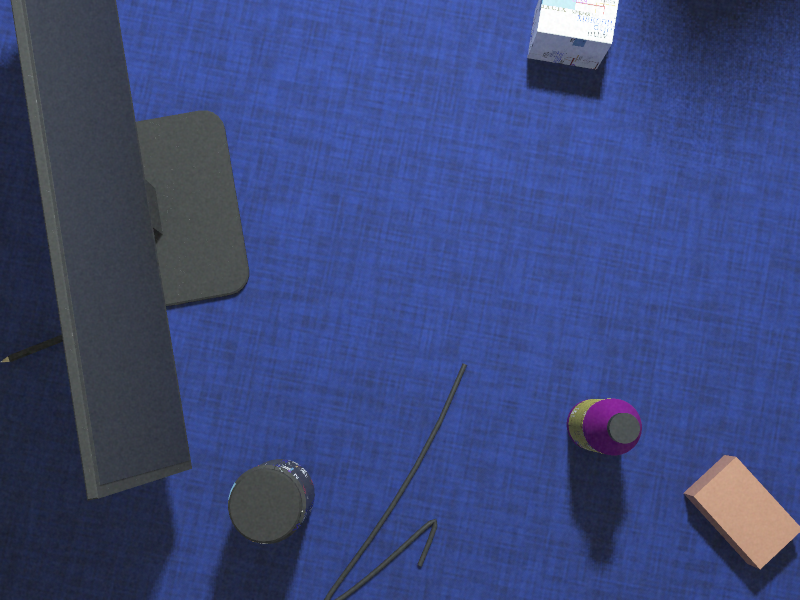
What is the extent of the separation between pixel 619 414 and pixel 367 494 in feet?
1.064

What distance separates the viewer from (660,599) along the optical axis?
124.8 cm

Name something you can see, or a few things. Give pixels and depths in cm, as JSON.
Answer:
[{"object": "block", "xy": [743, 511], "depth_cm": 121.4}, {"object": "bottle", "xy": [604, 426], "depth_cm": 110.9}]

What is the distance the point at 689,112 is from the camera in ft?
4.268

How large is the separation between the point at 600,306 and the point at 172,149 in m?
0.530

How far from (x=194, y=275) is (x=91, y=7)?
33.4 centimetres

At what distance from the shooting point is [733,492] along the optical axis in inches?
47.87

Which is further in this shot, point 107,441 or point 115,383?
point 115,383

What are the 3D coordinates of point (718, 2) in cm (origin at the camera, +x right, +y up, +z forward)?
(37.9, 35.4, 131.3)

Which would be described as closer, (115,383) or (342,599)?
(115,383)

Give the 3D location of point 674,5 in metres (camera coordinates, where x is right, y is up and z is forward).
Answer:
(0.327, 0.350, 1.313)

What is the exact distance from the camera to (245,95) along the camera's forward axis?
1.300 metres

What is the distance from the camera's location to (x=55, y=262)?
0.800m

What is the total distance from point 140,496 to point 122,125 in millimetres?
426

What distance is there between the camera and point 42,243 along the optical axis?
4.209ft

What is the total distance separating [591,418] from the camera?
113.3 centimetres

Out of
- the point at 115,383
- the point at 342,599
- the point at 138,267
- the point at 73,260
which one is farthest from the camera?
the point at 342,599

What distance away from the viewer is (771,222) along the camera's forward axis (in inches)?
50.74
